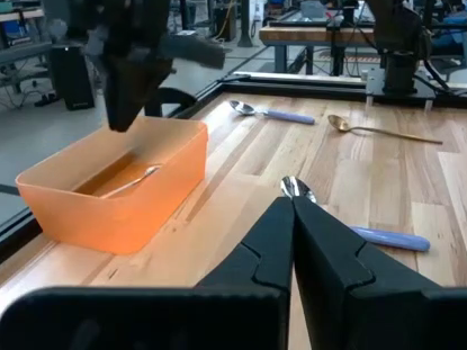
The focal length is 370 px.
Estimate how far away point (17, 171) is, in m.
2.31
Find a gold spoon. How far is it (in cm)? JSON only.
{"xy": [338, 120], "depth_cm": 60.1}
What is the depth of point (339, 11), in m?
1.80
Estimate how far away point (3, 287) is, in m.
0.31
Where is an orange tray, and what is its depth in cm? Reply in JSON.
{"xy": [113, 224], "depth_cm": 31.6}
